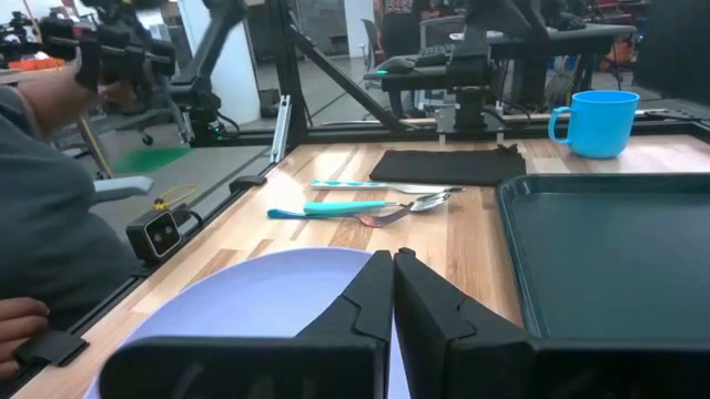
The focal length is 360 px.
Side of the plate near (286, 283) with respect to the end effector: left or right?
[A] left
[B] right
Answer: [A] left
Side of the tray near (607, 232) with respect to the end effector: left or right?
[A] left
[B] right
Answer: [B] right
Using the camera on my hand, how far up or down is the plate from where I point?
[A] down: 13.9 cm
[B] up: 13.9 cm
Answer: [A] down: 13.9 cm
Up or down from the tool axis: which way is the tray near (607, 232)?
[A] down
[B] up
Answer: [A] down
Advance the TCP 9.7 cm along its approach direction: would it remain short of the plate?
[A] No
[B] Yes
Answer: [B] Yes
